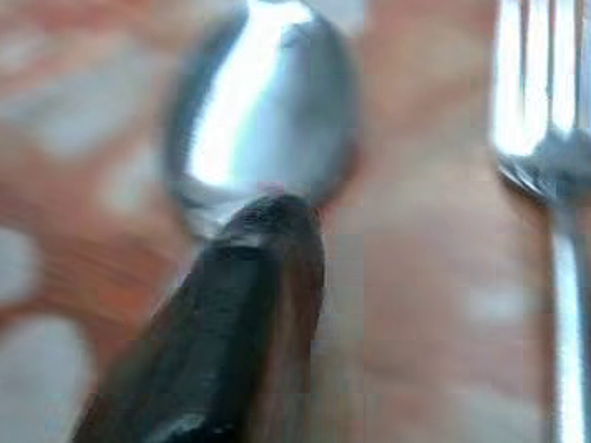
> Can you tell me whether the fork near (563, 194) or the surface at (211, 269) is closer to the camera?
The surface at (211, 269)
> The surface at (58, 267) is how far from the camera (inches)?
5.2 in
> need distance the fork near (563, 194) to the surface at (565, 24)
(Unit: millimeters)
58 mm
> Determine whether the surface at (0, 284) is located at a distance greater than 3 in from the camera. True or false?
True
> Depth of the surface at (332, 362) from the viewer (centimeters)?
11.1 cm
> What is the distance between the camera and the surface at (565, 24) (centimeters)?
16.0 cm
